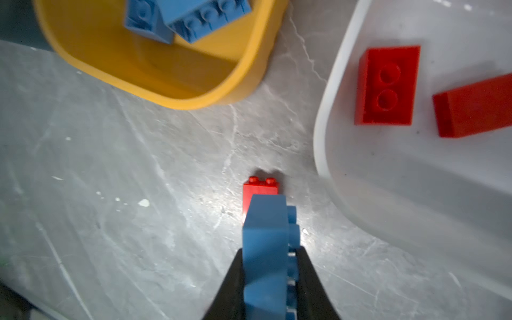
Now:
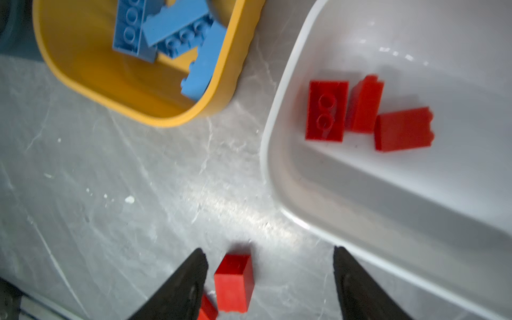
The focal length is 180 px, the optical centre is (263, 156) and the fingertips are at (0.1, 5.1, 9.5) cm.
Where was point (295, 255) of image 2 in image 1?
[338, 267]
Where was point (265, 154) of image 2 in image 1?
[322, 144]
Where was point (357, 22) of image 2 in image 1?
out of view
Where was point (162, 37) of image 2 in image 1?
[180, 15]
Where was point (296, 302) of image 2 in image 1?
out of view
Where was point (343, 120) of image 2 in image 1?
[412, 96]
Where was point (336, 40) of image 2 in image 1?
out of view
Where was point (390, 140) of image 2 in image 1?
[463, 121]
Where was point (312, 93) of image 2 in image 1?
[370, 64]
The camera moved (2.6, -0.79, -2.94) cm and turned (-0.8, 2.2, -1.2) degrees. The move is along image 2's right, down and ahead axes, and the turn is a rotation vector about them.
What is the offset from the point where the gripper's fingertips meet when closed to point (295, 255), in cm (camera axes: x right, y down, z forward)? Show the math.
Match in image 1: (338, 267)
Lens distortion: small
With the camera's turn undone = (338, 267) rotated by (0.8, -2.2, 1.2) degrees = (327, 263)
Disparity in x = 327 - 295 = 32 px
Pixels from centre = 327 - 263 = 64 px
Depth = (focal length * move right - pixels from centre * move ahead) / disparity = (180 * 2.6 - 64 * (-2.94)) / 32 = (468 - (-188.16)) / 32 = 656.16 / 32 = 20.5 cm
Right of the camera ≈ 3.6 cm
Down from the camera ≈ 10.6 cm
From the fingertips = (right, down, depth) - fingertips = (3.6, 10.6, 20.5) - (0.1, 5.1, 9.5) = (3.5, 5.5, 11.0) cm
Would closing now pinch that exact spot? no
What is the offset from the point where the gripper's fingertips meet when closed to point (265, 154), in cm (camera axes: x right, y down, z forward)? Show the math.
Match in image 1: (322, 144)
Lens distortion: small
With the camera's turn undone = (322, 144) rotated by (0.8, -2.2, 1.2) degrees = (315, 143)
Disparity in x = 315 - 265 = 50 px
Pixels from centre = 315 - 263 = 52 px
Depth = (focal length * move right - pixels from centre * move ahead) / disparity = (180 * 2.6 - 52 * (-2.94)) / 50 = (468 - (-152.88)) / 50 = 620.88 / 50 = 12.4 cm
Right of the camera = (x - centre x) * depth / focal length = (265 - 263) * 12.4 / 180 = 0.1 cm
Down from the camera = (y - centre y) * depth / focal length = (154 - 156) * 12.4 / 180 = -0.1 cm
From the fingertips = (right, down, depth) - fingertips = (0.1, -0.1, 12.4) - (0.1, 5.1, 9.5) = (0.0, -5.2, 2.9) cm
Would closing now pinch that exact spot? no
